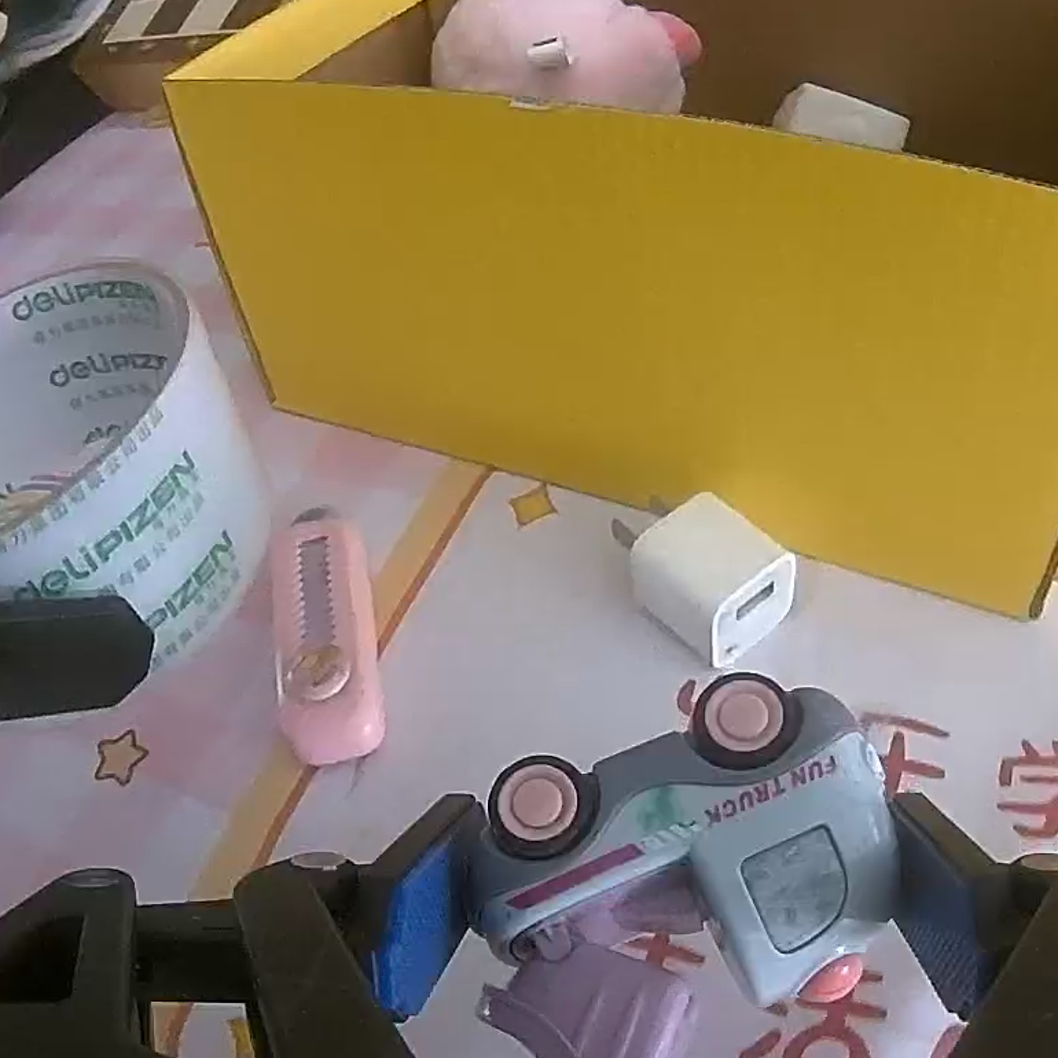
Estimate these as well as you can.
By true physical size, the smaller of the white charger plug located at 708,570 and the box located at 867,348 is the white charger plug.
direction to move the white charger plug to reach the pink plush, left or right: left
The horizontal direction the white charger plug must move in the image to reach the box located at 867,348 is right.
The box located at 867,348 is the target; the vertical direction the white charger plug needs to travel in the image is up.
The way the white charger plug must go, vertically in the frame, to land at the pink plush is up.
